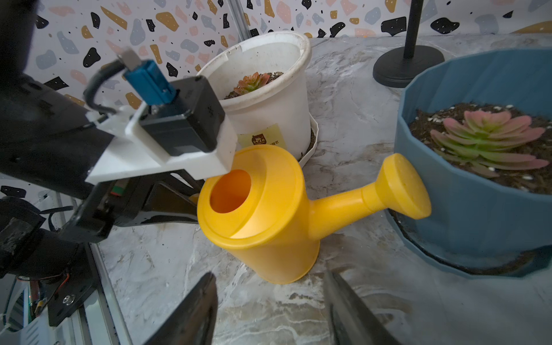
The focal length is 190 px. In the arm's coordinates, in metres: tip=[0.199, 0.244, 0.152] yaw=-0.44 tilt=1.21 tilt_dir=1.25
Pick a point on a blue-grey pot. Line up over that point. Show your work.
Blue-grey pot: pixel (465, 215)
Spot straight below the gripper: (315, 319)
Gap right in the image ~ 0.120 m
Gap up in the image ~ 0.041 m
Image right, in the arm's axes = (cos(yaw), sin(yaw)) = (cos(-0.44), sin(-0.44)) = (0.905, -0.426)
Image up, in the arm's axes = (-sin(yaw), cos(yaw)) = (0.426, 0.905)
Move = gap right * image right + gap up * image up = 0.120 * (0.905, -0.426) + 0.041 * (0.426, 0.905) = (0.126, -0.014) m
New position = tip + move = (0.199, 0.244) + (0.126, -0.014) = (0.325, 0.230) m
Length of the move = sqrt(0.126**2 + (-0.014)**2) = 0.127 m
Already lined up (within 0.02 m)? 0.127 >= 0.02, so no
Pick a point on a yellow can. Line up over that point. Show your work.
Yellow can: pixel (263, 224)
Spot straight below the gripper: (315, 319)
Gap right in the image ~ -0.015 m
Gap up in the image ~ 0.041 m
Image right, in the arm's axes = (cos(yaw), sin(yaw)) = (cos(-0.44), sin(-0.44)) = (0.905, -0.426)
Image up, in the arm's axes = (-sin(yaw), cos(yaw)) = (0.426, 0.905)
Move = gap right * image right + gap up * image up = -0.015 * (0.905, -0.426) + 0.041 * (0.426, 0.905) = (0.004, 0.043) m
New position = tip + move = (0.199, 0.244) + (0.004, 0.043) = (0.203, 0.287) m
Length of the move = sqrt(0.004**2 + 0.043**2) = 0.043 m
Already lined up (within 0.02 m)? 0.043 >= 0.02, so no
